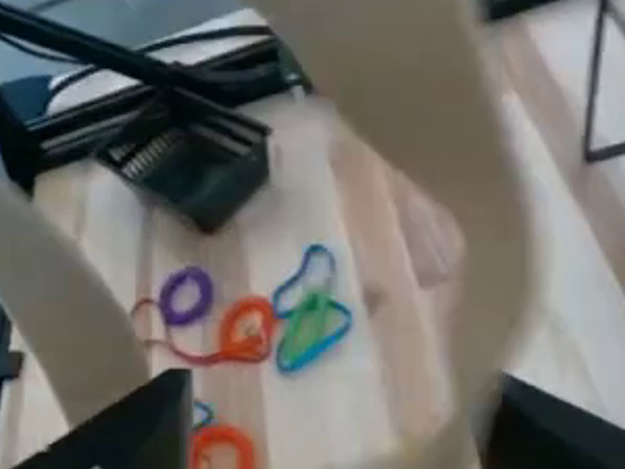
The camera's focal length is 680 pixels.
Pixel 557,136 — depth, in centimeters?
57.9

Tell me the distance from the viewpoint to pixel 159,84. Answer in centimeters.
68.2

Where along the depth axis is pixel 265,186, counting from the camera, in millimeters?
632

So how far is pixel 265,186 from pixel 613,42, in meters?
0.335

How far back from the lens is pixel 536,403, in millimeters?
89

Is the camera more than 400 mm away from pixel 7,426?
Yes

